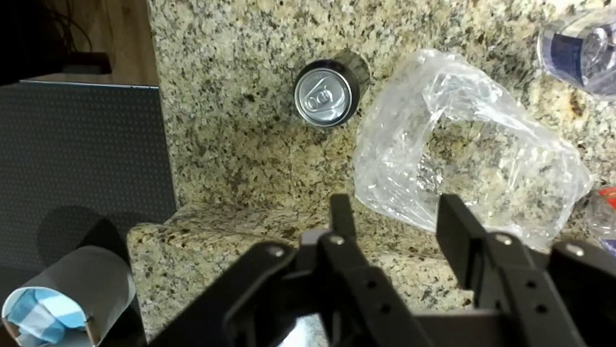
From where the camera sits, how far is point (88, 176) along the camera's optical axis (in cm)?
162.1

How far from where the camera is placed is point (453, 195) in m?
0.160

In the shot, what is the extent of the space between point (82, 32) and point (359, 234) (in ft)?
4.606

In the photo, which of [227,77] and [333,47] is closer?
[333,47]

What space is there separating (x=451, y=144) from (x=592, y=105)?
0.498ft

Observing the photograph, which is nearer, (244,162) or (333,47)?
(333,47)

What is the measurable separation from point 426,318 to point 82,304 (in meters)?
1.758

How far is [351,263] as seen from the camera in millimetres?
111

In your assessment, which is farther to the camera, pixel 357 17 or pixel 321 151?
pixel 321 151

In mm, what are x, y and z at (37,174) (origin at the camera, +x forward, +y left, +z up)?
(1669, 1067, -7)

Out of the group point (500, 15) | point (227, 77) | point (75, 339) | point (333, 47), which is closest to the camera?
point (500, 15)

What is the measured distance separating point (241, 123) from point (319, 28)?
0.158 meters

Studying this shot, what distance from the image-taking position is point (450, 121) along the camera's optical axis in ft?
1.578

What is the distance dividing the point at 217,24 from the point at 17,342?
5.783 ft

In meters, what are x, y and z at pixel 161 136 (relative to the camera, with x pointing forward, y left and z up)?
(1.486, 0.519, 0.130)

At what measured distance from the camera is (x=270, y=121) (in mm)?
535

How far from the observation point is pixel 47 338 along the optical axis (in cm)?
170.9

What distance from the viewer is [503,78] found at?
450 millimetres

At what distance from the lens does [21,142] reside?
5.350ft

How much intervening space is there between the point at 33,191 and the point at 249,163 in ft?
5.043

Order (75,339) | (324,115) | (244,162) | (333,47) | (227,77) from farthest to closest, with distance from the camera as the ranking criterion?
(75,339), (244,162), (227,77), (333,47), (324,115)

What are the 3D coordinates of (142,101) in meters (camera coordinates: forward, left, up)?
(1.454, 0.572, 0.247)

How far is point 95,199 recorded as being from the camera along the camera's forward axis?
1656 mm
